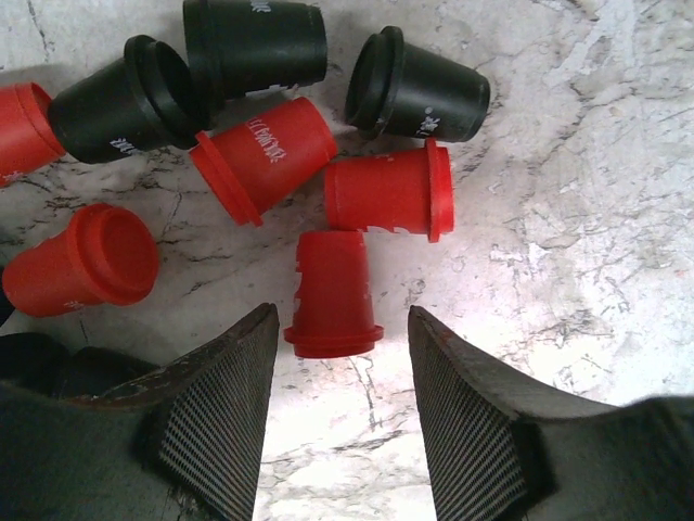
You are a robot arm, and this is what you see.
Edge to edge, how wide is the black coffee capsule @ [408, 91]?

Approximately 2.9 cm

Determine the length of the black coffee capsule @ [408, 91].

Approximately 4.7 cm

What's the camera depth reading for the black coffee capsule @ [408, 91]?

Approximately 13.2 cm

